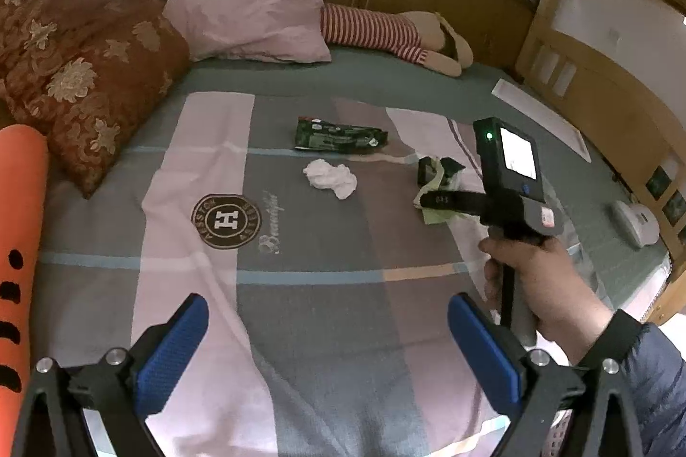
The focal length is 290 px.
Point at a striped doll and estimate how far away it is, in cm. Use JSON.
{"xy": [386, 31], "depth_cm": 87.4}
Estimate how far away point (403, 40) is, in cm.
89.5
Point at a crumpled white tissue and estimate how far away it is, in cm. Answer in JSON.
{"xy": [330, 177], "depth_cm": 37.3}
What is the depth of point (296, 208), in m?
0.36
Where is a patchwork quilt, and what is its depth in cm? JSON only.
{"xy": [291, 269], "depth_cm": 29.9}
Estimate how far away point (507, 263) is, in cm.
22.4
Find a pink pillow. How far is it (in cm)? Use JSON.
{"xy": [248, 16], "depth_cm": 62.3}
